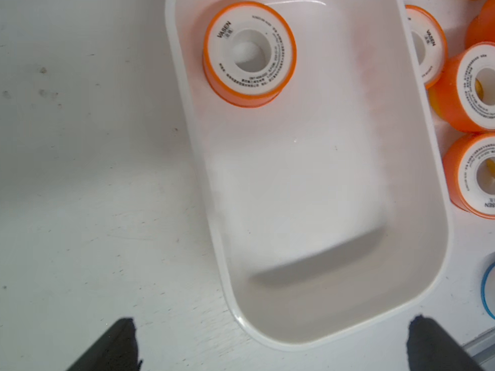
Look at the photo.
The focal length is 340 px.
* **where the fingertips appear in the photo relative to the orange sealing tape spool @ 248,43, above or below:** below
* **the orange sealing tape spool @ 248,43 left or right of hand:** left
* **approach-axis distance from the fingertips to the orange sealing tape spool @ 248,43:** 8.2 inches
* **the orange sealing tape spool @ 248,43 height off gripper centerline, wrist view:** 1.4 inches up
